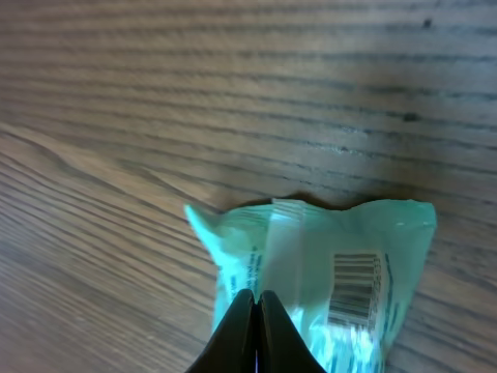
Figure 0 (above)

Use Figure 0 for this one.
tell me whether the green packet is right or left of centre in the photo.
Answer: right
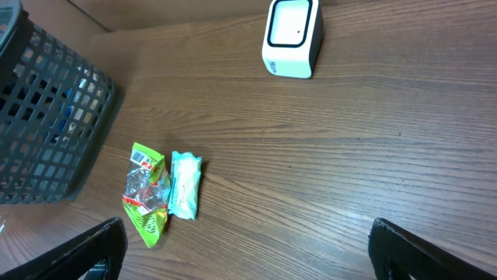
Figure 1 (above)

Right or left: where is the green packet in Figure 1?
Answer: left
